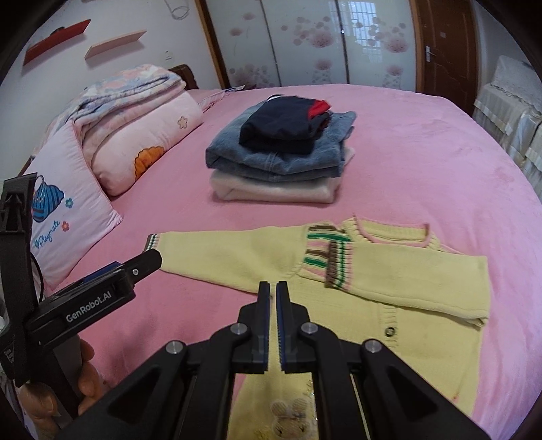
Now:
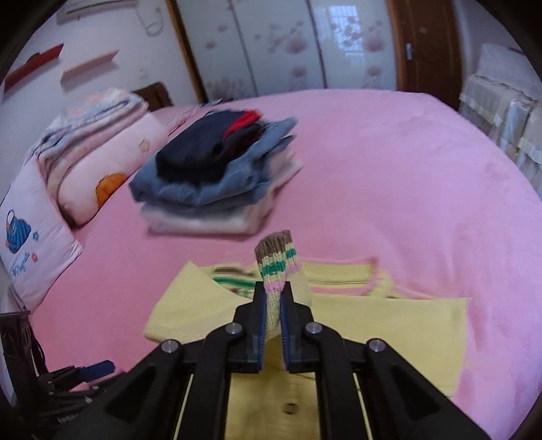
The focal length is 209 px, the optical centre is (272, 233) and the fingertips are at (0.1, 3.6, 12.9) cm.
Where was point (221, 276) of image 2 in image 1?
[316, 232]
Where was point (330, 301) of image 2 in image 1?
[401, 249]
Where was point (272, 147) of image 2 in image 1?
[346, 134]
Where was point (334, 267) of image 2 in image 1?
[401, 229]
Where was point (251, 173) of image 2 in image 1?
[339, 152]
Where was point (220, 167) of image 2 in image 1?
[310, 143]
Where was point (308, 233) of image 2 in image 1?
[374, 204]
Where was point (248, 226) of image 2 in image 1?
[329, 195]
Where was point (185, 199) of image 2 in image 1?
[272, 167]
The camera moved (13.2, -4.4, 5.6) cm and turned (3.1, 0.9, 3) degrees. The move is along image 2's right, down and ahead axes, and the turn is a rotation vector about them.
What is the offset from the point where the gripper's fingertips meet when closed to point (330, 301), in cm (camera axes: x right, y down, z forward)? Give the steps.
Same point in image 1: (401, 249)
Lens distortion: too large to triangulate
Estimated depth ≈ 21.2 cm
Right of the camera ≈ 6.3 cm
Down from the camera ≈ 7.3 cm
From the fingertips = (right, down, depth) − fingertips = (6.3, 7.3, 21.2) − (0.1, 3.6, 12.9) = (6.2, 3.7, 8.3) cm
Is that point where the fingertips would close? no
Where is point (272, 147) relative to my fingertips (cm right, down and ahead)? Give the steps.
Same point in image 1: (346, 134)
Lens distortion: too large to triangulate
Estimated depth ≈ 32.8 cm
Right of the camera ≈ -0.1 cm
Down from the camera ≈ -14.3 cm
From the fingertips = (right, down, depth) − fingertips = (-0.1, -14.3, 32.8) − (0.1, 3.6, 12.9) = (-0.2, -17.9, 19.9) cm
Is that point where the fingertips would close? no
